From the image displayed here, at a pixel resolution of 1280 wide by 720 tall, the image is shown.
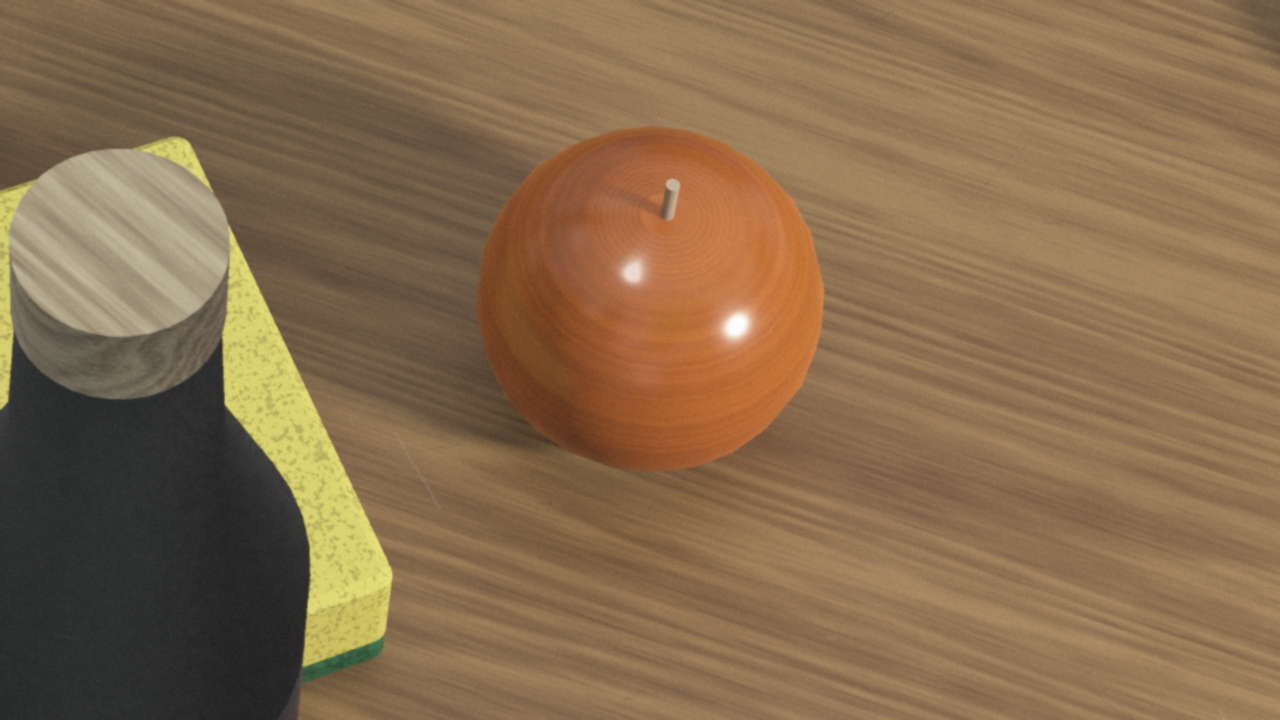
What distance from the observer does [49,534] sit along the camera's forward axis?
701 millimetres

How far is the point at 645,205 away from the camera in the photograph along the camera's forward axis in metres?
0.88

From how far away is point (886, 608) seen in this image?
0.91 metres

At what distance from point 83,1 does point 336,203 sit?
67 mm

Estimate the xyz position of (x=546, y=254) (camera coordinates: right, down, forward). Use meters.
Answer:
(-0.017, -0.019, 0.876)

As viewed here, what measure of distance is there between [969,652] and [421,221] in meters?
0.14

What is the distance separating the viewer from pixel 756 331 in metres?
0.88

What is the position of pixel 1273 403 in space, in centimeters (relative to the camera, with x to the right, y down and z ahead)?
(12.2, 0.8, 93.8)

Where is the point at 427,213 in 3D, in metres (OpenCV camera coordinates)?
(-0.041, -0.028, 0.940)

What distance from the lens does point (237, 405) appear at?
0.88 meters

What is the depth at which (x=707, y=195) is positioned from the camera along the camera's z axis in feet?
2.88

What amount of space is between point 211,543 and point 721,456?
8.07 inches

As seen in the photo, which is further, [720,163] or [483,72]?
[483,72]

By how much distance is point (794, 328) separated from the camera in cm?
88.3

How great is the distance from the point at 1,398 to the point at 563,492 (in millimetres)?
109

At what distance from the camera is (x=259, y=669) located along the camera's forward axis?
731 millimetres

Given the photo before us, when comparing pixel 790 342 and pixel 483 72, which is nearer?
pixel 790 342

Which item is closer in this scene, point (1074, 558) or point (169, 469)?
point (169, 469)

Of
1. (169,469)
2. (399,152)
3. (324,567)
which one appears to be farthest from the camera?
(399,152)

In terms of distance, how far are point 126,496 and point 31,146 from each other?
26.0cm

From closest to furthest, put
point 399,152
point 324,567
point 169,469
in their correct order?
point 169,469 < point 324,567 < point 399,152

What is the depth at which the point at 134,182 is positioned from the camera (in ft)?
2.18

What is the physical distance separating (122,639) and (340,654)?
0.569 feet
